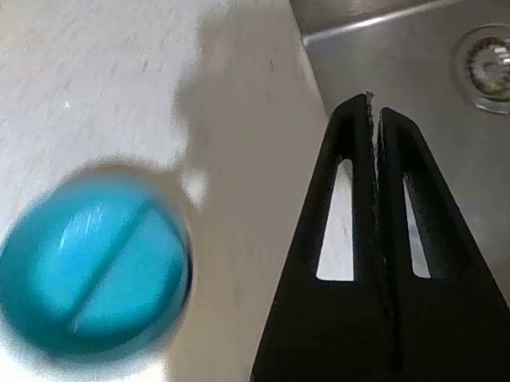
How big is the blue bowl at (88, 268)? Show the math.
Actual size ~ 11.9 cm
Edges: (30, 210), (156, 336)
Size in pixels = sqrt((156 - 30)**2 + (336 - 210)**2) = 178 px
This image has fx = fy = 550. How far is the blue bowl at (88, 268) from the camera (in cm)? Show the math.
Distance from the camera = focal length * actual size / size in pixels = 550 * 11.9 / 178 = 36.8 cm
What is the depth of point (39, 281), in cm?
36.9
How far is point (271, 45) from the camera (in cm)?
45.6
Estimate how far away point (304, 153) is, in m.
0.430
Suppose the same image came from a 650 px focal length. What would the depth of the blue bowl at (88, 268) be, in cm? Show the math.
Distance from the camera = focal length * actual size / size in pixels = 650 * 11.9 / 178 = 43.5 cm
